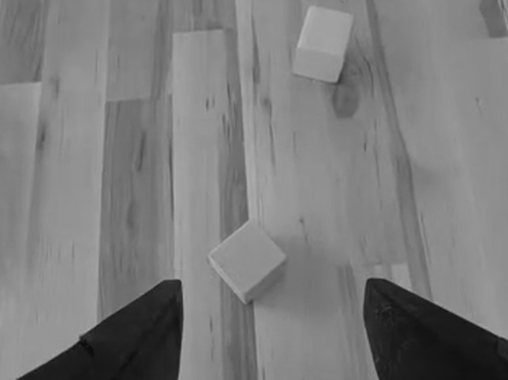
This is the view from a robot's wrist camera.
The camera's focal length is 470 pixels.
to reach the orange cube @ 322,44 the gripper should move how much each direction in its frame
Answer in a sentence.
The move is 3.9cm to the right, 6.0cm up and 19.7cm forward.
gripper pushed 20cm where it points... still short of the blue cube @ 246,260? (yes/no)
No
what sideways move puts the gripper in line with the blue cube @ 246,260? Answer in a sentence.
My estimate is 0.6cm to the left.
